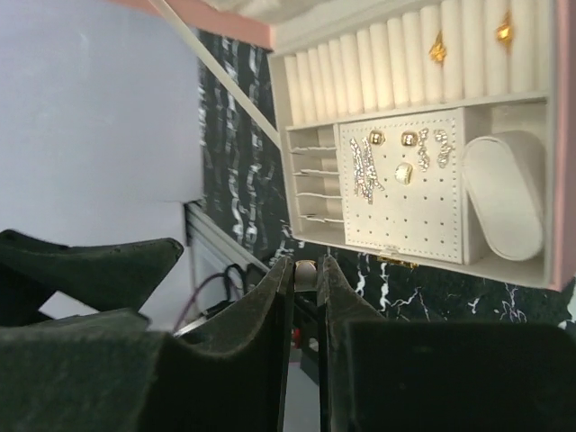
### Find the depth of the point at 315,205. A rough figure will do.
37 cm

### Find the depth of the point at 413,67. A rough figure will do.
25 cm

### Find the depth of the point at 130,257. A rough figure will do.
26 cm

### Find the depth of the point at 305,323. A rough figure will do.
53 cm

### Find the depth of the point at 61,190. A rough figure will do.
63 cm

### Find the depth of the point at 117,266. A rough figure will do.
26 cm

